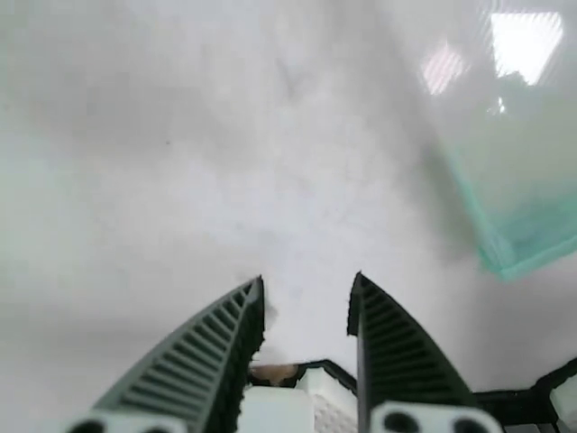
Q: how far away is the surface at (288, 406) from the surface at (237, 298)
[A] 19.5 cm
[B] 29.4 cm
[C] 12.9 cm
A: C
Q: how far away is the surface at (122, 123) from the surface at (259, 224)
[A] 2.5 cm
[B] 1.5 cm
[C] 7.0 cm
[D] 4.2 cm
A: C
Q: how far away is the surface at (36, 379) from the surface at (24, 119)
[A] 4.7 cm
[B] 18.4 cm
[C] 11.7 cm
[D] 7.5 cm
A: B
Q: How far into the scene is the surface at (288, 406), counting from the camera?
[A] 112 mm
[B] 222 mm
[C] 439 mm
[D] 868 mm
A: B
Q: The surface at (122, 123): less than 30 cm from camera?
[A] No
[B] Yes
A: B
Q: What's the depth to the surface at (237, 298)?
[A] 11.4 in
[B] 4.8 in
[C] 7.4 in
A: B
